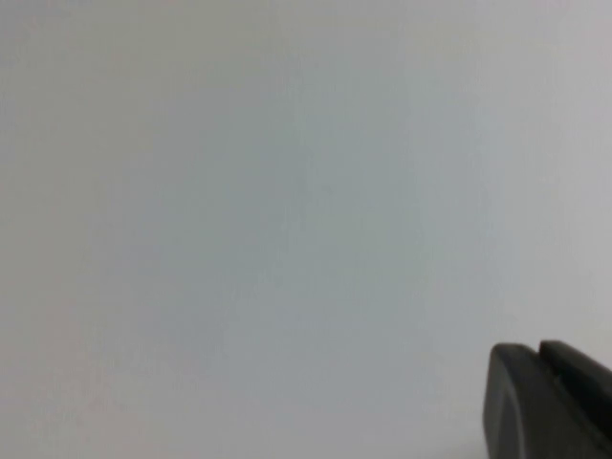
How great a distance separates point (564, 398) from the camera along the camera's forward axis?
88 mm

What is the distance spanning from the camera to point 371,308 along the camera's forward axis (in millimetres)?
415

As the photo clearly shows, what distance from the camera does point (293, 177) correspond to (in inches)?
16.73

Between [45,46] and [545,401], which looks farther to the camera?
[45,46]

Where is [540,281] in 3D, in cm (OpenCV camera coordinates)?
(17.1, 3.2, 41.7)

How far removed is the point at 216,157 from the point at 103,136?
87mm

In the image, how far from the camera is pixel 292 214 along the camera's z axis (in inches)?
16.62

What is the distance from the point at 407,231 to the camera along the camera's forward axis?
1.378 ft

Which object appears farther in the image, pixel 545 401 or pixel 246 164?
pixel 246 164

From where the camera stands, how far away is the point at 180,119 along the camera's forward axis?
0.433 meters

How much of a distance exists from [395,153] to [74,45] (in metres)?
0.257

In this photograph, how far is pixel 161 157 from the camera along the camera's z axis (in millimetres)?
431

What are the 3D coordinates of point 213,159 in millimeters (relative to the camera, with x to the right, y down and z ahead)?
(-66, -58, 429)

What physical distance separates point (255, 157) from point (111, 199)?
4.39 inches

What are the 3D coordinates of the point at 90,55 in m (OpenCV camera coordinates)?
(-0.161, -0.138, 0.441)

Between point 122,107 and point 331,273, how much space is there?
20.0cm

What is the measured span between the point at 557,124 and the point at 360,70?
0.151m

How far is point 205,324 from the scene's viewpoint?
1.370 ft

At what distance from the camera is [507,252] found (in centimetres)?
41.9
